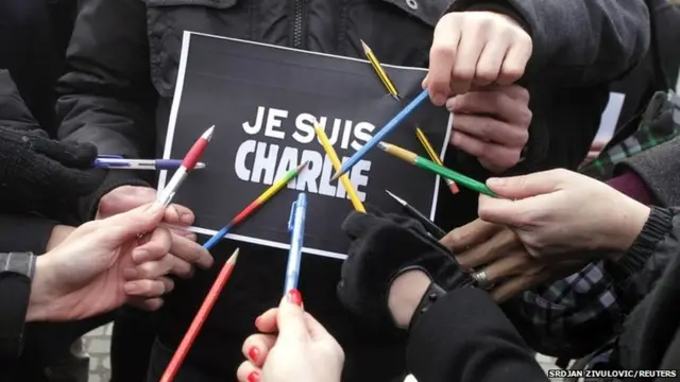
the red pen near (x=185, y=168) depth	112 centimetres
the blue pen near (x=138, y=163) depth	113 centimetres
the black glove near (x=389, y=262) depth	104 centimetres
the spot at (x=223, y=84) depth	115 centimetres
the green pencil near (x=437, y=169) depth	111 centimetres
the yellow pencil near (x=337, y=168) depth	113 centimetres
